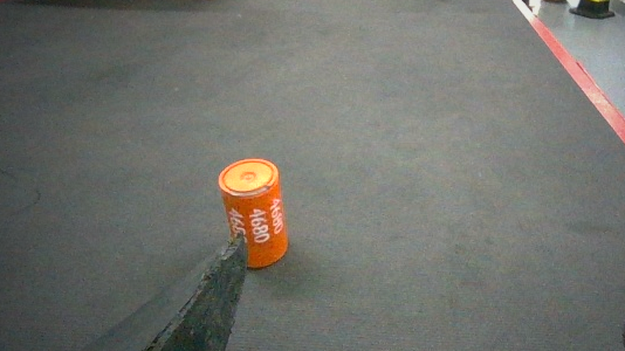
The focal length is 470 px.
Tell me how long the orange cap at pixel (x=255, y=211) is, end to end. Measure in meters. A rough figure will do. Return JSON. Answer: {"value_m": 0.09}
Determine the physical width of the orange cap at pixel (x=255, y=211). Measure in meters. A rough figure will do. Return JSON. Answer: {"value_m": 0.04}
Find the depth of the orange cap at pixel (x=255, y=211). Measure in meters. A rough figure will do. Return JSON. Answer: {"value_m": 0.36}
